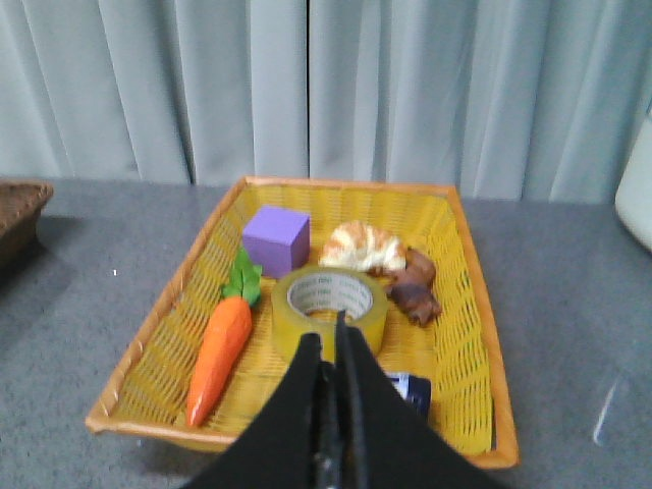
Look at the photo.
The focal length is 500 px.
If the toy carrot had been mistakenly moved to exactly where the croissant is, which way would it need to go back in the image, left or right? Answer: Left.
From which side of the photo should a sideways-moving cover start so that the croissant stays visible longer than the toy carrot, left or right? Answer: Left.
